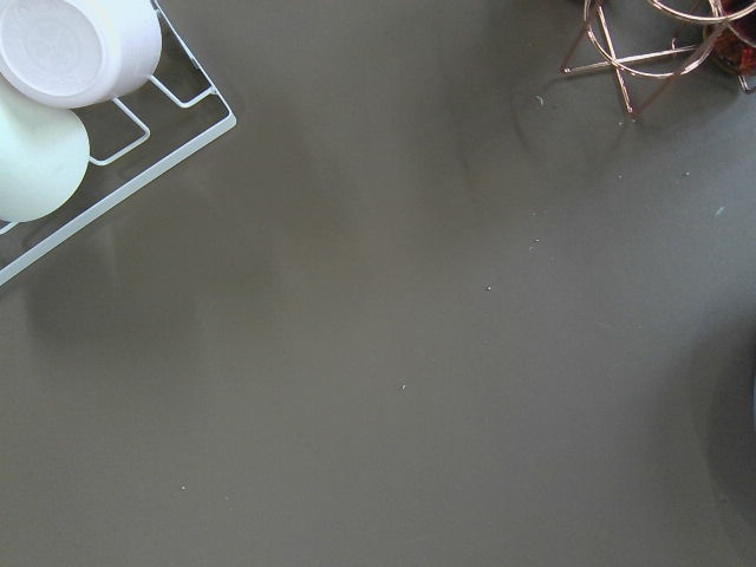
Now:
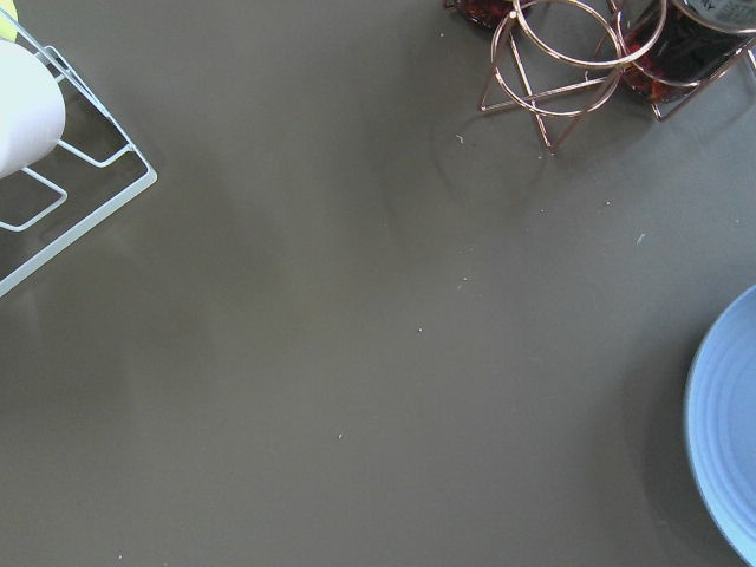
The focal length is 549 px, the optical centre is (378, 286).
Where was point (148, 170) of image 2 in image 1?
[228, 114]
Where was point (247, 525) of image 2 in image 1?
[307, 465]
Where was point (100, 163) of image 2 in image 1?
[183, 104]
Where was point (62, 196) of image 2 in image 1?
[145, 134]
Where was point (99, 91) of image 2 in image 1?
[184, 34]
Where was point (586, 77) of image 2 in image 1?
[673, 45]
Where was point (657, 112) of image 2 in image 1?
[744, 84]
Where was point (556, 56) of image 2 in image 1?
[659, 6]
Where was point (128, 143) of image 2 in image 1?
[210, 86]
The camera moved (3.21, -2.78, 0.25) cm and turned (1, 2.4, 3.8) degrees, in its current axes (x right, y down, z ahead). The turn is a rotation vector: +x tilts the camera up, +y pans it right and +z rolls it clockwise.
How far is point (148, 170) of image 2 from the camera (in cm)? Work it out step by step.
Match in image 1: (228, 114)
Lens distortion: small
Corrected for the turn = (228, 114) rotated by (-1, -2.4, -3.8) degrees = (193, 133)
Parallax in x = 193 - 148 = 45 px
Pixels from centre = 193 - 378 = -185 px
Depth = (focal length * move right - pixels from centre * move ahead) / parallax = (549 * 3.21 - (-185) * 0.25) / 45 = (1762.29 - (-46.25)) / 45 = 1808.54 / 45 = 40.2 cm
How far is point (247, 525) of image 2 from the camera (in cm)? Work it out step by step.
Match in image 1: (307, 465)
Lens distortion: small
Corrected for the turn = (307, 465) rotated by (-1, -2.4, -3.8) degrees = (296, 482)
Parallax in x = 296 - 247 = 49 px
Pixels from centre = 296 - 378 = -82 px
Depth = (focal length * move right - pixels from centre * move ahead) / parallax = (549 * 3.21 - (-82) * 0.25) / 49 = (1762.29 - (-20.5)) / 49 = 1782.79 / 49 = 36.4 cm
